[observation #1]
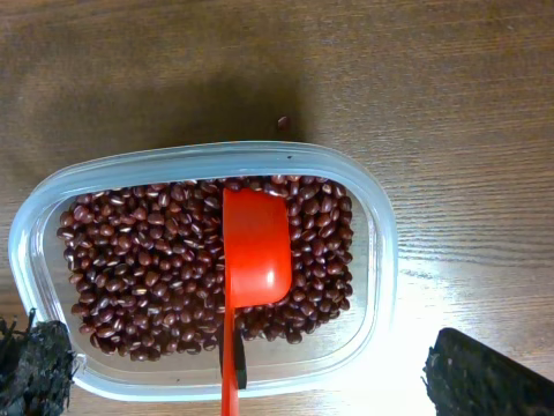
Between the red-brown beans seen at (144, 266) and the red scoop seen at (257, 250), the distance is 5.8 cm.
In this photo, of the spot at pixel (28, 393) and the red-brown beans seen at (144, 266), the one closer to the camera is the spot at pixel (28, 393).
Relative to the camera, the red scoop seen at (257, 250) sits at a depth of 15.9 cm.
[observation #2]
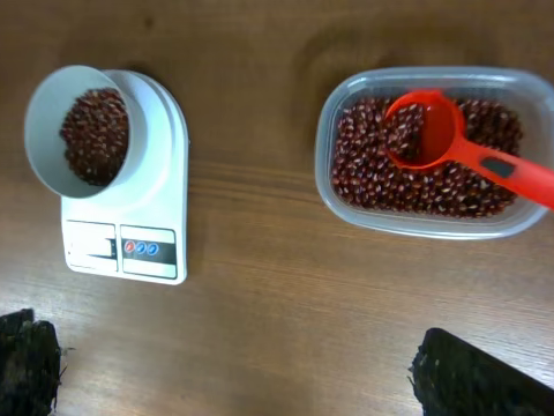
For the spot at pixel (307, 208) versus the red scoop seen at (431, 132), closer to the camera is the red scoop seen at (431, 132).
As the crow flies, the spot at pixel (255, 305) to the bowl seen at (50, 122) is 28.0 cm.
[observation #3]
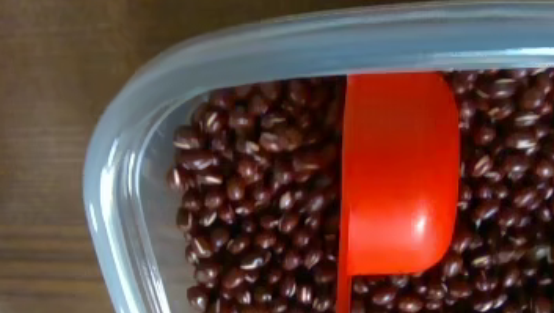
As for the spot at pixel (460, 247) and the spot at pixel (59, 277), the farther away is the spot at pixel (59, 277).
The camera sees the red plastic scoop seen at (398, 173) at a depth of 11.6 cm.
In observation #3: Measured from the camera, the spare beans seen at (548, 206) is 13.4 cm away.
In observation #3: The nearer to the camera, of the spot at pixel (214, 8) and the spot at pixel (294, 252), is the spot at pixel (294, 252).
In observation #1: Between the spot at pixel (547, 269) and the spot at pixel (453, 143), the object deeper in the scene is the spot at pixel (547, 269).
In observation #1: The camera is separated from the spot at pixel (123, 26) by 18.5 cm.
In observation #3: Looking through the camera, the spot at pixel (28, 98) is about 20.5 cm away.
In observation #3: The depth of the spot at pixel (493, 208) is 13.5 cm.
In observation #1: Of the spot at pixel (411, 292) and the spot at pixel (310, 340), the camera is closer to the spot at pixel (310, 340).
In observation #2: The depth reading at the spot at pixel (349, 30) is 35.2 cm.
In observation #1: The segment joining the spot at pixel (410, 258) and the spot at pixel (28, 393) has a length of 21.6 cm.
